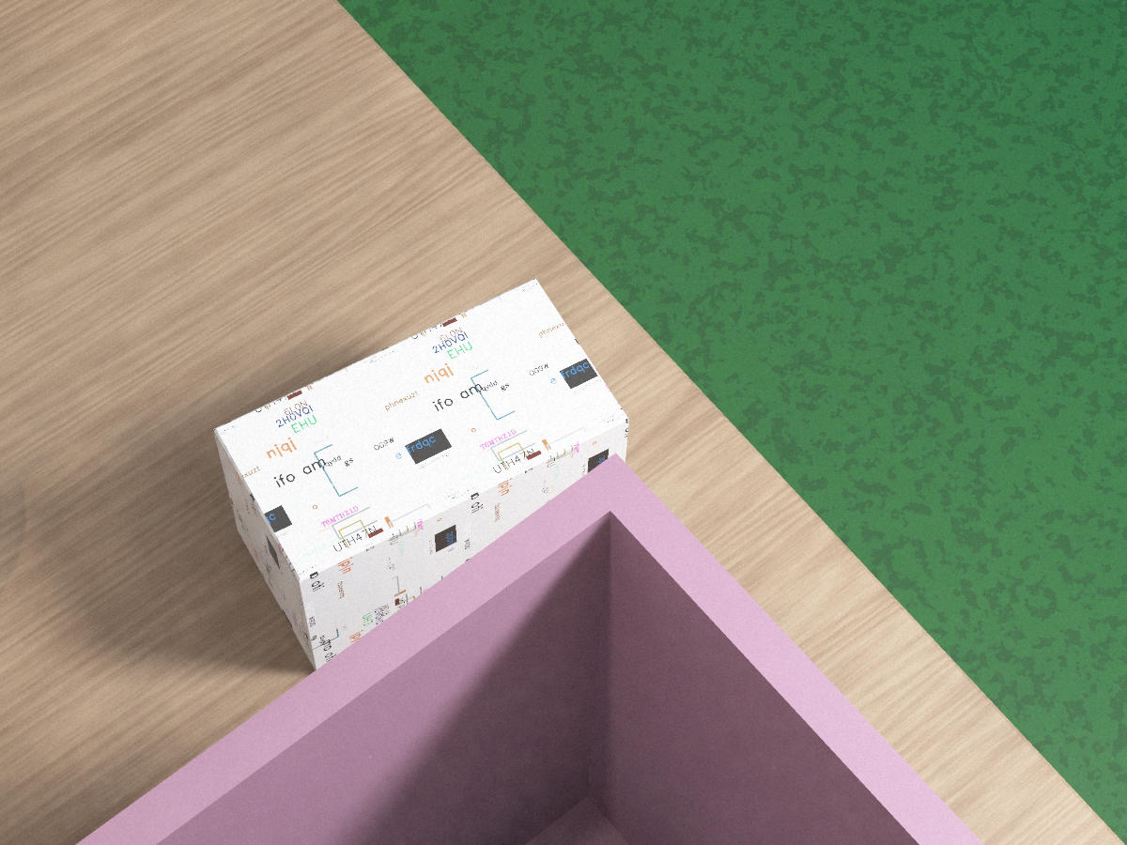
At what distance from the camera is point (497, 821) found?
28.53 inches

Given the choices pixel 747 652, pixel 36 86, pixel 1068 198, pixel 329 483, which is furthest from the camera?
pixel 1068 198

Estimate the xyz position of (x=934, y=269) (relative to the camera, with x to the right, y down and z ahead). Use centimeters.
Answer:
(27.5, -11.3, 169.4)

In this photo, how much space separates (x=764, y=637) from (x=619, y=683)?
0.349 feet

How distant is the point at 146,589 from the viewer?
81.4cm

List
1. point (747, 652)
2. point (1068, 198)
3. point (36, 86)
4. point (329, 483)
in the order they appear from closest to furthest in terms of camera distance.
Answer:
point (747, 652)
point (329, 483)
point (36, 86)
point (1068, 198)

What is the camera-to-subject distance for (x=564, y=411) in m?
0.762

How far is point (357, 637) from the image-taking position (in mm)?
790

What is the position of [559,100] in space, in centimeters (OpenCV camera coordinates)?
(-0.3, -24.9, 176.3)

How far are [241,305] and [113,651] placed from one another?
0.484ft

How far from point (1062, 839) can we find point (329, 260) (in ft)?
1.142

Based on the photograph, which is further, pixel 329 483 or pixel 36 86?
pixel 36 86

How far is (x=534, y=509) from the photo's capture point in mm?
781

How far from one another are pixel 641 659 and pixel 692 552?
67 mm

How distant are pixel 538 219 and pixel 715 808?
305 millimetres

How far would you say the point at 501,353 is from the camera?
77.3 cm

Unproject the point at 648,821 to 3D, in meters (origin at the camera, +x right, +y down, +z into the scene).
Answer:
(0.027, 0.128, 0.731)

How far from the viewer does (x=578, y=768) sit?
74.3cm

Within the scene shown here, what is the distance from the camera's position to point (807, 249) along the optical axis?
1.701 meters

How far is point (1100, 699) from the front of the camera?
5.022 feet

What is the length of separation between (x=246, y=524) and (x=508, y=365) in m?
0.109

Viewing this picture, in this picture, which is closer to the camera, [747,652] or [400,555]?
[747,652]

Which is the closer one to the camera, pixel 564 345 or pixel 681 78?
pixel 564 345
